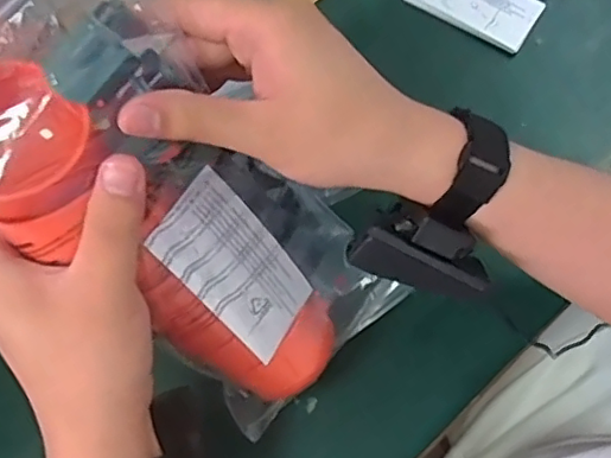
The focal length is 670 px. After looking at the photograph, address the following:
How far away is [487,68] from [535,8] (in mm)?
61

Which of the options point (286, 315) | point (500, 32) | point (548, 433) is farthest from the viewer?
point (548, 433)

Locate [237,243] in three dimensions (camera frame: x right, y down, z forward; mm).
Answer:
(-32, 7, 340)

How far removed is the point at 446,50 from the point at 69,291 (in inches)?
14.02

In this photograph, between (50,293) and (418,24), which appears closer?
(50,293)

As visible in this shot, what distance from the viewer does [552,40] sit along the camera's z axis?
50.9cm

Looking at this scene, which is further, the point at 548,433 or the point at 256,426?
the point at 548,433

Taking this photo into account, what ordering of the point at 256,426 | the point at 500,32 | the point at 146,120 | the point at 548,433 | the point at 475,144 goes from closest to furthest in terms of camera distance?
the point at 146,120
the point at 475,144
the point at 256,426
the point at 500,32
the point at 548,433

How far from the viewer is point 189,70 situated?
29.7cm

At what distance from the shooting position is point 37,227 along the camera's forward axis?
0.29 meters

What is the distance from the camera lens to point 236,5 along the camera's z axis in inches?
11.06

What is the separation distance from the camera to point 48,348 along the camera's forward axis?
0.29 m

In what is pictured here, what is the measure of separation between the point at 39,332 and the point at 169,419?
9.0 cm

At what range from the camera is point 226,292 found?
0.34 metres

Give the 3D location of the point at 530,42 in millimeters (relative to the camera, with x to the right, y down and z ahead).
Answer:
(181, -150, 513)

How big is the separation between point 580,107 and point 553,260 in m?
0.21

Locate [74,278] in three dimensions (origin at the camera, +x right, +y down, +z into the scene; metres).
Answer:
(-0.093, 0.020, 0.290)

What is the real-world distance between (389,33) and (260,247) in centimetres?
26.0

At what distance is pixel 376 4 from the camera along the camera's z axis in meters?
0.53

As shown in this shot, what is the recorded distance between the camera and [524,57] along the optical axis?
0.51 m

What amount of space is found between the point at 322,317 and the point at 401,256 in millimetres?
86

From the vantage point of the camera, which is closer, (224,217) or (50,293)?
(50,293)

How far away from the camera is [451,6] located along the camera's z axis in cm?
51.8
